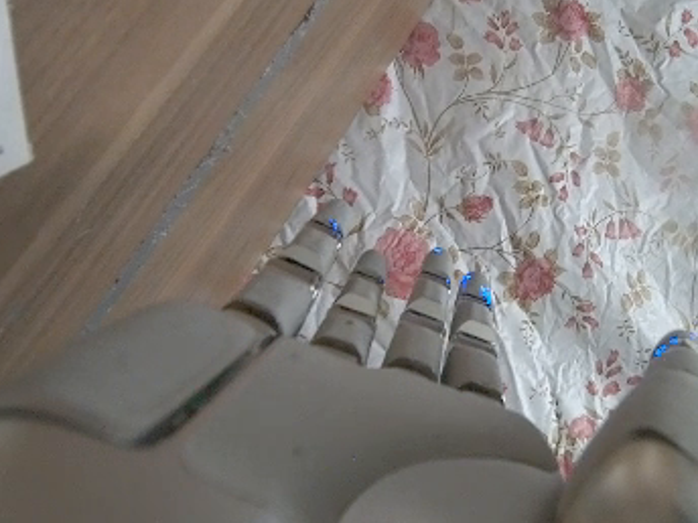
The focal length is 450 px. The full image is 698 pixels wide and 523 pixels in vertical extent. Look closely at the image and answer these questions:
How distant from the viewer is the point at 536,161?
55.6 centimetres

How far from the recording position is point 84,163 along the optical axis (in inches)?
8.76

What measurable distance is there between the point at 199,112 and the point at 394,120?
1.147ft

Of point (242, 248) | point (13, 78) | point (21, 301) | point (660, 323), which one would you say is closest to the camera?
point (13, 78)

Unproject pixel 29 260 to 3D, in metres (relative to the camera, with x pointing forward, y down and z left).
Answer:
(0.230, 0.000, 0.128)

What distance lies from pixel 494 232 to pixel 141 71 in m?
0.441

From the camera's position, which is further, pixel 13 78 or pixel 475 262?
pixel 475 262

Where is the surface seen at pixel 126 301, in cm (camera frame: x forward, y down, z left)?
(33.0, 2.3, 13.2)

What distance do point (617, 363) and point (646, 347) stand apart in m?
0.044

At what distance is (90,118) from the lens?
0.688 ft

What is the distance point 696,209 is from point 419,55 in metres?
0.432

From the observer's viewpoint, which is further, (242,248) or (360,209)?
(360,209)

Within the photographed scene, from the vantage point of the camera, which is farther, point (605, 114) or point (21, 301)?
point (605, 114)

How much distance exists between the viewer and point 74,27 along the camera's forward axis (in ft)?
0.589

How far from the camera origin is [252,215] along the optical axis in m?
0.450

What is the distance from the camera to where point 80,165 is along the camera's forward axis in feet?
0.726

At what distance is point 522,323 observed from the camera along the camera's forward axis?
55.8 cm

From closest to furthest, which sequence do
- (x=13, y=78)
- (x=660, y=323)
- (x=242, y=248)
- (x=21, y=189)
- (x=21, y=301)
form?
(x=13, y=78), (x=21, y=189), (x=21, y=301), (x=242, y=248), (x=660, y=323)

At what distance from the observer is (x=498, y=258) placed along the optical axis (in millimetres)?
563

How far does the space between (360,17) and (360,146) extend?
0.186 metres

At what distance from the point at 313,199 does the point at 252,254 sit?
10.1 centimetres

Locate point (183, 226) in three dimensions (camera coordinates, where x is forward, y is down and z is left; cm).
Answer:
(33.7, -2.2, 10.3)

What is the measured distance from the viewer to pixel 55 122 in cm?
19.7
